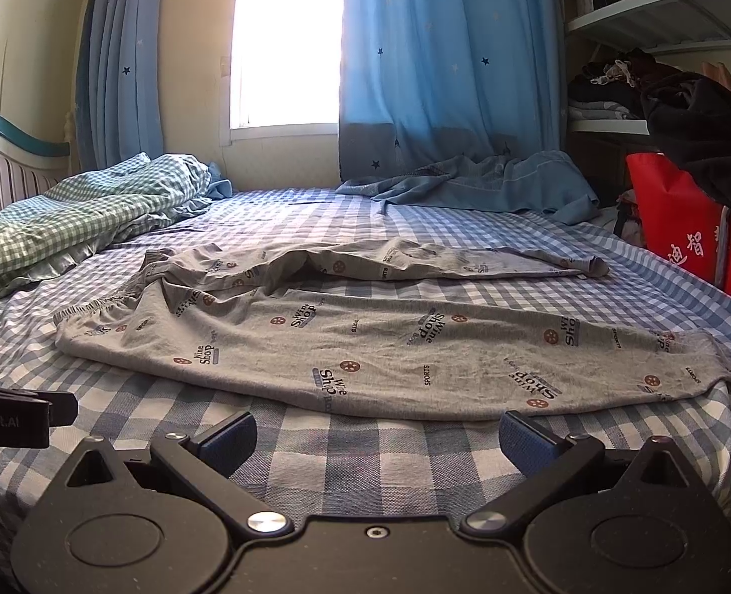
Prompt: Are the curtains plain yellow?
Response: No, they're blue with stars.

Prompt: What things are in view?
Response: Grey trousers, bed, curtains, window, red bag, shelves, gripper

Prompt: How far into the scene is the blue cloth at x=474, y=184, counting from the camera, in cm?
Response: Approximately 126.8 centimetres.

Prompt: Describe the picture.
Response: A pair of grey printed trousers lies spread out on a bed with a checked sheet, with a black gripper in front and a curtained window behind.

